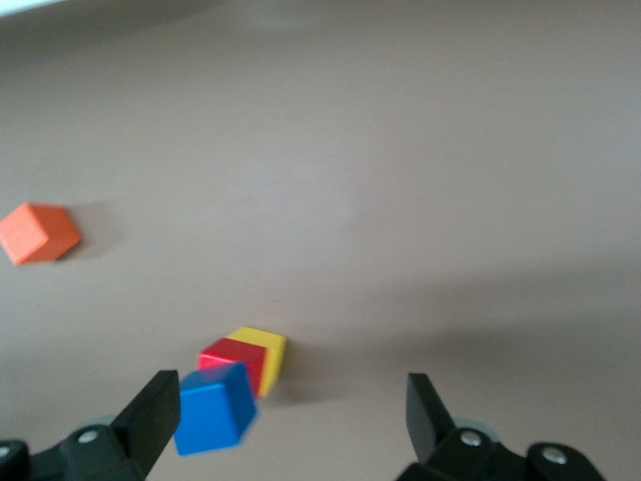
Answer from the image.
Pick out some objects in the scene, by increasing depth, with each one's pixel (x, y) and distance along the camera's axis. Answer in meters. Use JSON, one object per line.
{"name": "blue cube", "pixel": [217, 404], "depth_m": 0.267}
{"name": "red cube", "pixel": [224, 351], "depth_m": 0.341}
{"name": "yellow cube", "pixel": [274, 344], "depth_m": 0.389}
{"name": "orange cube", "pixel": [33, 232], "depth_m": 0.401}

